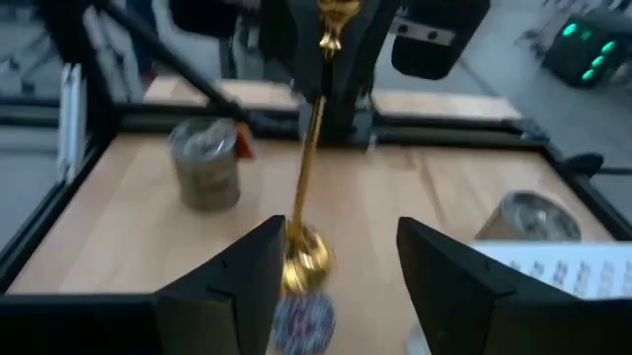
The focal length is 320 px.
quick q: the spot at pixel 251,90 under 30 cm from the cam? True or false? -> False
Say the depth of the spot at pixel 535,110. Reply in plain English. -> The camera sees the spot at pixel 535,110 at a depth of 250.2 cm.
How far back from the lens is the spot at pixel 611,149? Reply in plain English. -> The distance from the camera to the spot at pixel 611,149 is 220.3 cm.
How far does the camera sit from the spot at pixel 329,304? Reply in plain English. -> Looking through the camera, the spot at pixel 329,304 is about 28.2 cm away.
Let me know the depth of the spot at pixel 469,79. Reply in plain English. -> From the viewpoint of this photo, the spot at pixel 469,79 is 278.8 cm away.
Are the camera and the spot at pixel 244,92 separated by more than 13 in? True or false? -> True
